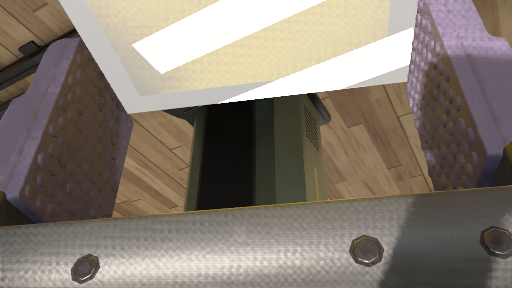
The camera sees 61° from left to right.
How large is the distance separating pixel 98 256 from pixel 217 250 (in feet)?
0.064

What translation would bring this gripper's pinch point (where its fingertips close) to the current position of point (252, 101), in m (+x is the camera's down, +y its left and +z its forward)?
(-0.072, 0.007, 0.843)

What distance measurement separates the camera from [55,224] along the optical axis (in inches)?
2.93

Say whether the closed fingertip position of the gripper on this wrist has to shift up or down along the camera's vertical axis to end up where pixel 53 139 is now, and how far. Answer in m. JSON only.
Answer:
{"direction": "down", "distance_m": 0.022}

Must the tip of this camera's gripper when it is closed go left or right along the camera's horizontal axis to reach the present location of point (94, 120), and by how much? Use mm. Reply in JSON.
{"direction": "left", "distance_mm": 45}

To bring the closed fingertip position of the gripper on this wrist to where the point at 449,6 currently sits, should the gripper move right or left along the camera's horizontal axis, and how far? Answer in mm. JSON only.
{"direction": "right", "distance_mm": 45}

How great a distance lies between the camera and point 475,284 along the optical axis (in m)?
0.057

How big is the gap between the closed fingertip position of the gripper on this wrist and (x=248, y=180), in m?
0.725

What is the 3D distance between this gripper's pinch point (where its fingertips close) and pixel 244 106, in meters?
0.850

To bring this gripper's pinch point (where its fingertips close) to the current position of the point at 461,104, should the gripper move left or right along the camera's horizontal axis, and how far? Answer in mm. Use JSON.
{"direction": "right", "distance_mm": 42}

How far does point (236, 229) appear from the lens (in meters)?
0.068

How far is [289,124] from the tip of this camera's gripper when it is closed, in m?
0.783

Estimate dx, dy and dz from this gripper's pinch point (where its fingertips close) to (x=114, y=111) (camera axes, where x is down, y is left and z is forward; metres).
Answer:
(0.013, 0.043, 0.005)

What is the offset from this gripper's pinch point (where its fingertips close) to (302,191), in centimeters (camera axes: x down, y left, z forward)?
(11.2, -8.8, 68.5)

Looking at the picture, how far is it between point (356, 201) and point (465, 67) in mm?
43

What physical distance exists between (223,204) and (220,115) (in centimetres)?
24.2

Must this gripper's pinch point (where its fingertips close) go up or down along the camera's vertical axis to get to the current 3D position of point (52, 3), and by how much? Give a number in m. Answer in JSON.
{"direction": "up", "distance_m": 0.344}

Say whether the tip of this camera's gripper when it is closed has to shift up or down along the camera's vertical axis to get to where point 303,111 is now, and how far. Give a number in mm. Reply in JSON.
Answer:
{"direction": "up", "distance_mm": 49}

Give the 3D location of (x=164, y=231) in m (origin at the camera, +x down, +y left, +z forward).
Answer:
(0.014, 0.015, 0.070)

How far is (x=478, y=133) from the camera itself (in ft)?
0.262
